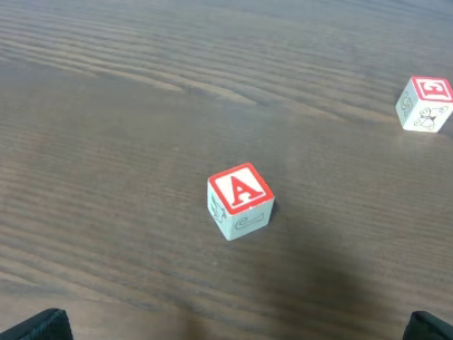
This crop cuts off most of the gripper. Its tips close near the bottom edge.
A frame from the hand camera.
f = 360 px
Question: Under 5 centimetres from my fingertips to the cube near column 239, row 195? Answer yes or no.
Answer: No

